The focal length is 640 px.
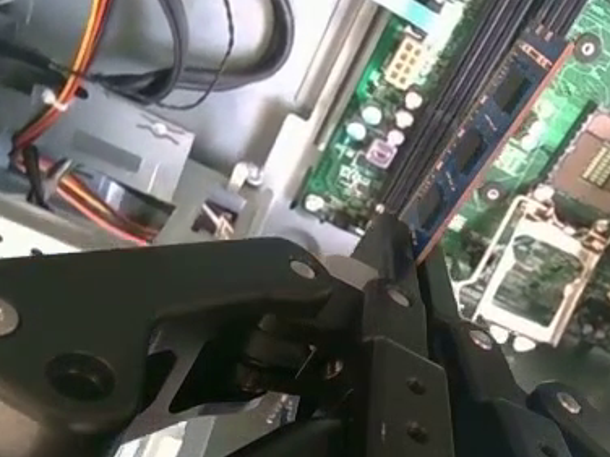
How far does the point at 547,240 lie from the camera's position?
29.8 cm

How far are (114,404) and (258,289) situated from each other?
0.034 meters

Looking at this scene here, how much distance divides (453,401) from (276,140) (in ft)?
0.705

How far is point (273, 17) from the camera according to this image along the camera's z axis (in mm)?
290

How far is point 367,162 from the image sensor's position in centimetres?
29.8

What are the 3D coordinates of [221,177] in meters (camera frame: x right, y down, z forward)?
(-0.039, -0.024, 0.311)

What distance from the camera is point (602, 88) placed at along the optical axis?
0.273m

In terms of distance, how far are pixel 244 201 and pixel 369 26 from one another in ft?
0.309

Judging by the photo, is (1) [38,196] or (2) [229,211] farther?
(2) [229,211]

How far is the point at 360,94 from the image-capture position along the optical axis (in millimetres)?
285

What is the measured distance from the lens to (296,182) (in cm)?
31.7

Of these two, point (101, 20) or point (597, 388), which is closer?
point (101, 20)

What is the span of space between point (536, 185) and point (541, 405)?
0.680ft

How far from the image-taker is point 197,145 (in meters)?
0.319

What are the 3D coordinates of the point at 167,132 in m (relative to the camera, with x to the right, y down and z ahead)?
(-0.052, -0.037, 0.257)

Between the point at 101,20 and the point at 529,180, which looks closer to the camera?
the point at 101,20

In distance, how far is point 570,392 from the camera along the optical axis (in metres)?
0.112

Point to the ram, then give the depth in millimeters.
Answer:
(489, 148), 135 millimeters
